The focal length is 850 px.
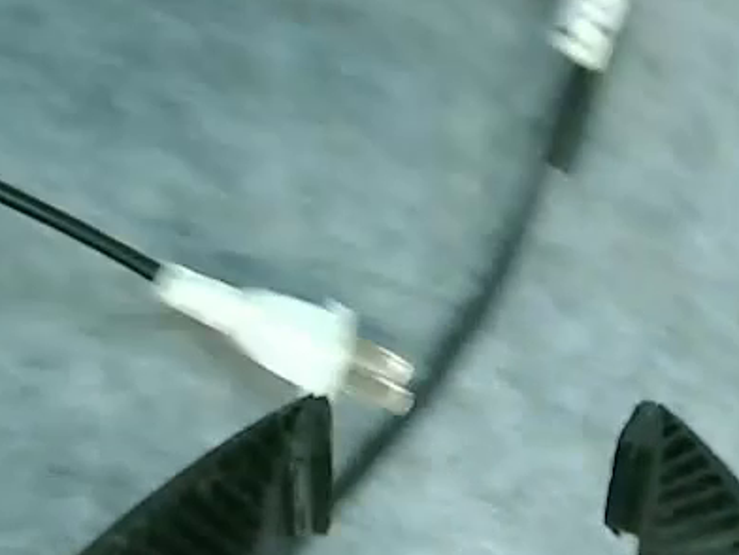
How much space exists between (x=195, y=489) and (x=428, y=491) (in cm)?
9.9

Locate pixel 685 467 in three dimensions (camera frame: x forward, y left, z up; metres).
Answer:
(0.107, -0.040, -0.024)

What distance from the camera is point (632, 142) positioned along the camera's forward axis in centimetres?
17.6

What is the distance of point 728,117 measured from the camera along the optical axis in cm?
17.5

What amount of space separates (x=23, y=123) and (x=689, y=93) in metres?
0.14

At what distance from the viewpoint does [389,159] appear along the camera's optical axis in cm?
17.8

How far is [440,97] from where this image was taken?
6.88 inches

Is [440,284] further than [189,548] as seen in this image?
Yes

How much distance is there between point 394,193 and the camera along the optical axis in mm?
179

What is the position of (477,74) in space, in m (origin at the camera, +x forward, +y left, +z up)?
(0.174, -0.022, 0.042)

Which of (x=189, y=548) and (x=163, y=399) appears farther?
(x=163, y=399)

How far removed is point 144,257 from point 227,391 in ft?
0.11

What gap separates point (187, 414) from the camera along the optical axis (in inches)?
7.54

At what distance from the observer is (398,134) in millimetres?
176

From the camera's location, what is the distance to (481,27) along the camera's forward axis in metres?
0.17

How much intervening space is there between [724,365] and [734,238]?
28mm
